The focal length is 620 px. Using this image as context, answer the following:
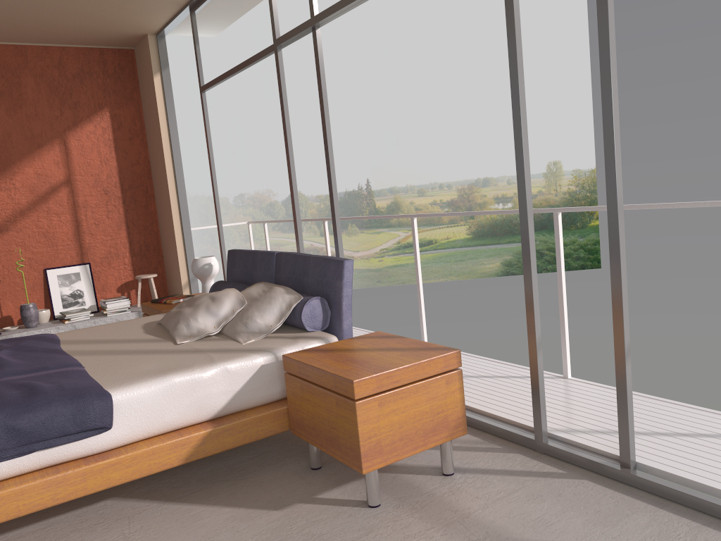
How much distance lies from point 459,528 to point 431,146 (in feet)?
70.3

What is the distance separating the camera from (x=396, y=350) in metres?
2.82

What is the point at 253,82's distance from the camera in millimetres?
23343

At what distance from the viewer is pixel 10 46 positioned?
21.0 feet

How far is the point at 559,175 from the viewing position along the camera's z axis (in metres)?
22.6

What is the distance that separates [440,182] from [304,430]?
821 inches

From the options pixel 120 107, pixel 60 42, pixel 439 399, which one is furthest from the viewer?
pixel 120 107

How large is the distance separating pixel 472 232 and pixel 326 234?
59.0 feet

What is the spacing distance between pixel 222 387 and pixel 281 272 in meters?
1.18

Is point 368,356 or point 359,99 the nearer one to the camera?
point 368,356

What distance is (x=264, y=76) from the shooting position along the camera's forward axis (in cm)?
2327

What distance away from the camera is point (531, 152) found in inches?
890

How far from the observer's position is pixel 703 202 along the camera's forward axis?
287 cm

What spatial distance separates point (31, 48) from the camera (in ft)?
21.3

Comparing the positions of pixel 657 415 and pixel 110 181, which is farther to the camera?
pixel 110 181

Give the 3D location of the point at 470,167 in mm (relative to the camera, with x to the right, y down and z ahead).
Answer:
(4039, -3781, 22888)

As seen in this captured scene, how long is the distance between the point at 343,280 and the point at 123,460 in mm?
1373

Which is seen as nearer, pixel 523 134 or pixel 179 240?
pixel 523 134

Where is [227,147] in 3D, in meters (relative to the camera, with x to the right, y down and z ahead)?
(-5.08, -4.68, 23.77)

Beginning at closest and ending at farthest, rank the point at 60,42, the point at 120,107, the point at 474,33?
the point at 60,42 < the point at 120,107 < the point at 474,33

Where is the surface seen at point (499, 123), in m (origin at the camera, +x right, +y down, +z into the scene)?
(5.03, -5.31, 22.58)

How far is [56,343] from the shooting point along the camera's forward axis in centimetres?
373

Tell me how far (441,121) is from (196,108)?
30.4 ft
